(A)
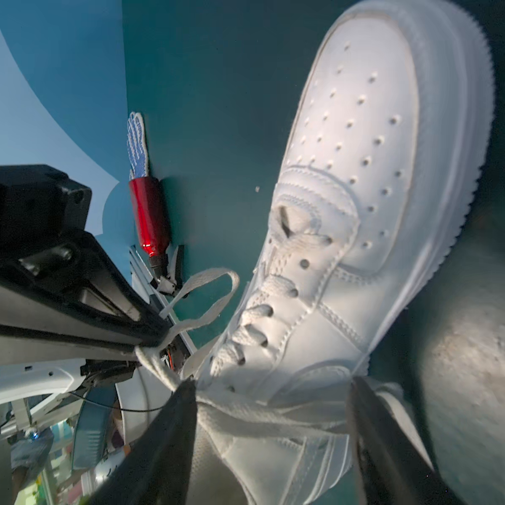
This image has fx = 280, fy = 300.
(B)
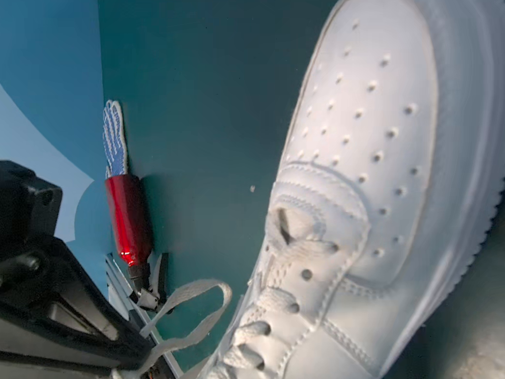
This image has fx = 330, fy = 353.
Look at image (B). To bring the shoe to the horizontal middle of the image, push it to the left.
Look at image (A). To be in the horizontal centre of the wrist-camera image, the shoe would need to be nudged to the left.
